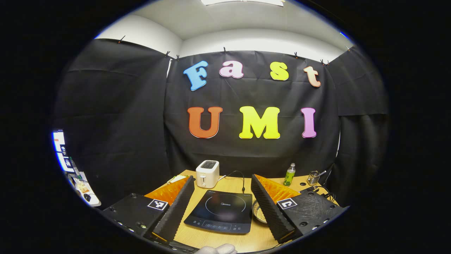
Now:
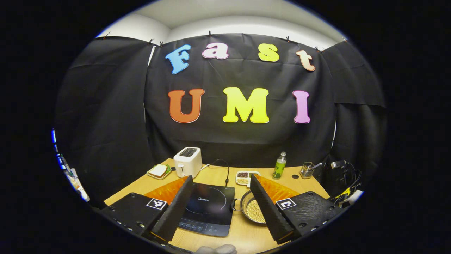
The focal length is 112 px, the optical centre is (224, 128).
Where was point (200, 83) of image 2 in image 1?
[218, 101]
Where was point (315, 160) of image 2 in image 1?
[321, 169]
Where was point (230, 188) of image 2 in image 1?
[247, 195]
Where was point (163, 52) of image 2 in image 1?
[180, 67]
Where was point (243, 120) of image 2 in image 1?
[257, 136]
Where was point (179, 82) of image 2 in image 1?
[197, 99]
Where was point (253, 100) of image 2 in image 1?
[266, 118]
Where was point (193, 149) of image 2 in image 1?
[212, 162]
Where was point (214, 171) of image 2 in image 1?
[230, 181]
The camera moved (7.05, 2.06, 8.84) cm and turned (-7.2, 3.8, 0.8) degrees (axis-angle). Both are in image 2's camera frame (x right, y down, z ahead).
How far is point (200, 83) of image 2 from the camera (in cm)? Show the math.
In image 1: (218, 101)
Lens distortion: too large to triangulate
Estimated depth: about 78.5 cm
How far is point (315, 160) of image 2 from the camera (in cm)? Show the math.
In image 1: (321, 169)
Lens distortion: too large to triangulate
Estimated depth: about 70.1 cm
